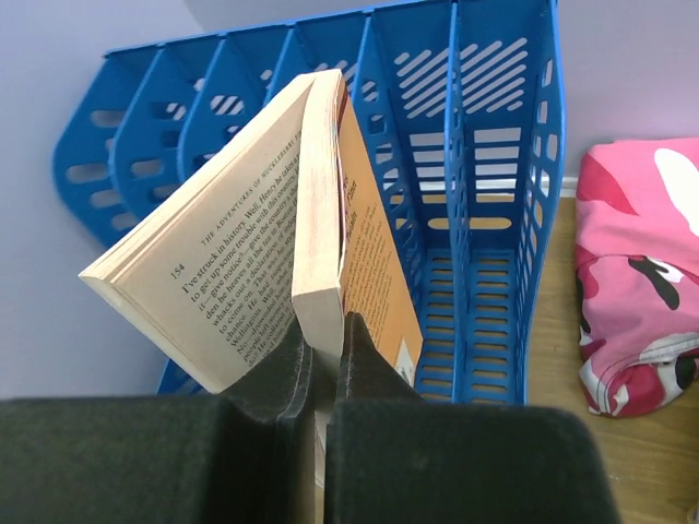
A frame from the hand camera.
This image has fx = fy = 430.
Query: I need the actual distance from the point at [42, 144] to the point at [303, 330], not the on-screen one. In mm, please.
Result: About 296 millimeters.
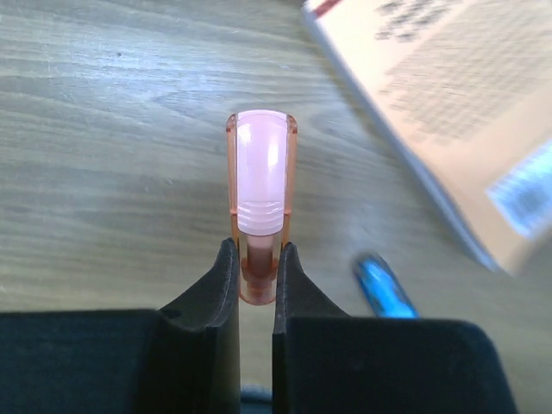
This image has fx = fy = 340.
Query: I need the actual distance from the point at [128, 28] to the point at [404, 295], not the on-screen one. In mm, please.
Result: About 227 millimeters.
